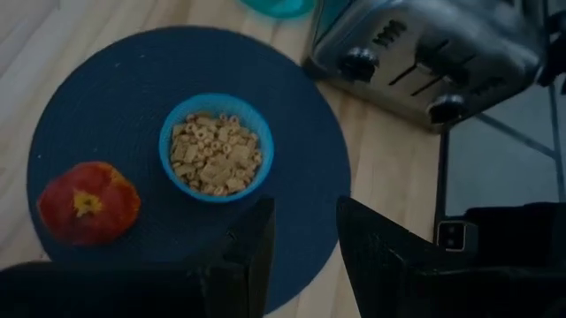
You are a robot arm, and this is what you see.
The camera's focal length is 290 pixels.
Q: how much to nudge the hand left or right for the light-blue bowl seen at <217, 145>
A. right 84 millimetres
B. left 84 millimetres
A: B
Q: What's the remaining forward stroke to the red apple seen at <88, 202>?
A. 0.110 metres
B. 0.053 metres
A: A
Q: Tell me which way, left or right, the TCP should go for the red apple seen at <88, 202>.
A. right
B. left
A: B
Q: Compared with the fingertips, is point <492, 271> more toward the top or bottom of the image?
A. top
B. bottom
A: B
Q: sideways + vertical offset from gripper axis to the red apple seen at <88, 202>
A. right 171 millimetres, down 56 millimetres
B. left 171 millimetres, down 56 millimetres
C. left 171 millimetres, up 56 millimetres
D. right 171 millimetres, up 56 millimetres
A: B
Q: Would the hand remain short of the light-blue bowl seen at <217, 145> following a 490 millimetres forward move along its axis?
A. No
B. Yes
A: A
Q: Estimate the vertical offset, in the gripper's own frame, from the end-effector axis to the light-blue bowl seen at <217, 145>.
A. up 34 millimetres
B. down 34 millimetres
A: B
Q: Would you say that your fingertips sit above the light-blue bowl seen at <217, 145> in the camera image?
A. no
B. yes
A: A
